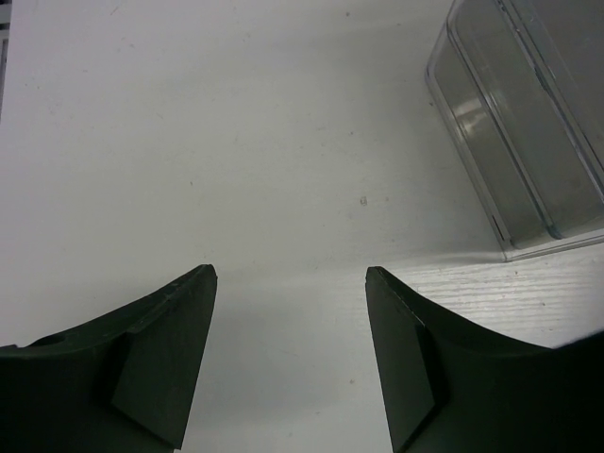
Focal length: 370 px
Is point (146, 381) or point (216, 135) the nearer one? point (146, 381)
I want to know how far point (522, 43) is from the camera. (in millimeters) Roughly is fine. about 189 mm
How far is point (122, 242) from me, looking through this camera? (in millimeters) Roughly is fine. about 286 mm
